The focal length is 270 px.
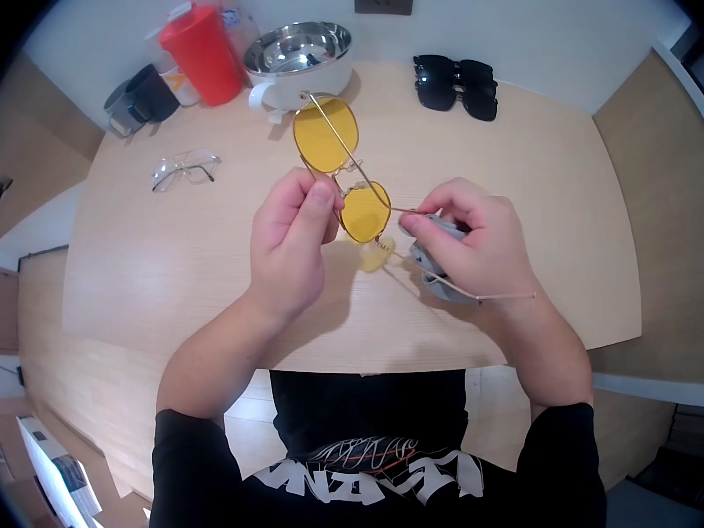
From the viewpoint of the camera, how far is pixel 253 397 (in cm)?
99.5

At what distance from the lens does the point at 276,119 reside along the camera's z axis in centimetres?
35.0

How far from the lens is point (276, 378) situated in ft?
1.73

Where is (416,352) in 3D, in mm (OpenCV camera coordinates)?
(73, 101, 293)

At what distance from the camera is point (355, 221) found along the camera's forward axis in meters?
0.33

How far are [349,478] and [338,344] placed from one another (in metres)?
0.16

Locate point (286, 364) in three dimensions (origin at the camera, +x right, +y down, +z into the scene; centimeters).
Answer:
(-7.7, 11.6, 29.3)

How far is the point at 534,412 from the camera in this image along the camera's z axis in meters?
0.25

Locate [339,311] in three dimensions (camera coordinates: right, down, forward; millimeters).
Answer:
(-14, 54, 306)

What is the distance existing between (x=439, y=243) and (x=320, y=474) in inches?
11.03

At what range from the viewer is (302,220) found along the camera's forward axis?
17.9 centimetres

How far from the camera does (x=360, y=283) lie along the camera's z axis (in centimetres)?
31.2

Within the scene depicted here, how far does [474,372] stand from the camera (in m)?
1.07

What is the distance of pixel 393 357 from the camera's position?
11.42 inches
